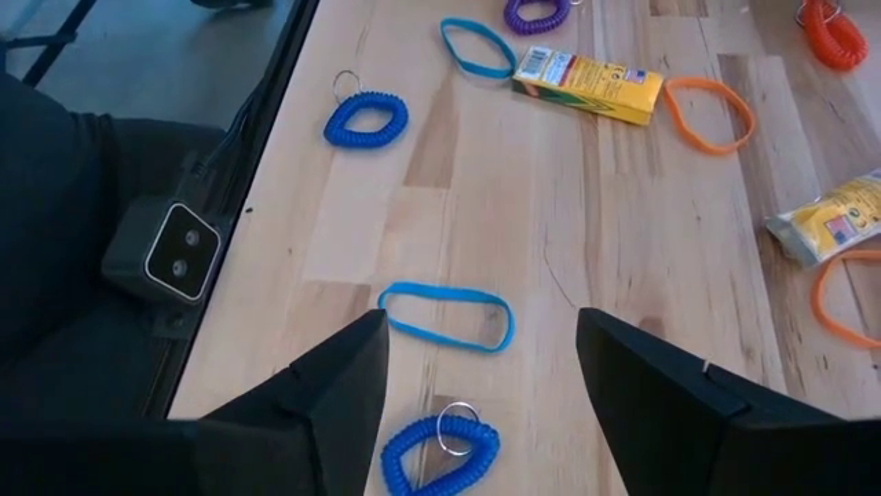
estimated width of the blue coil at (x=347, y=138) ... 5.4 centimeters
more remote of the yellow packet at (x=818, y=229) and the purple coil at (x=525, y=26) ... The purple coil
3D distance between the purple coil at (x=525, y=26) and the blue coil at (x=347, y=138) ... 16.3 centimeters
